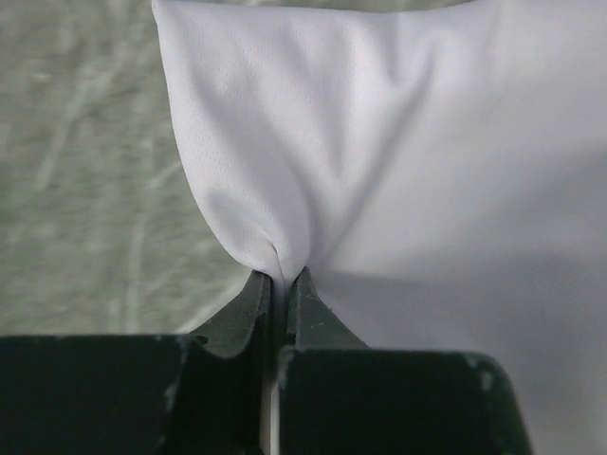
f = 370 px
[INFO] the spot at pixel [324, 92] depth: 141 mm
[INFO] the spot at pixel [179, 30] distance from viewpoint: 135 mm
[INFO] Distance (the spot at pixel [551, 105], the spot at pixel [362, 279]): 93 mm
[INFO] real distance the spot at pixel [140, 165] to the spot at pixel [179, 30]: 87 mm
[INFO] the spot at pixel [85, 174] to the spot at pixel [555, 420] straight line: 257 mm
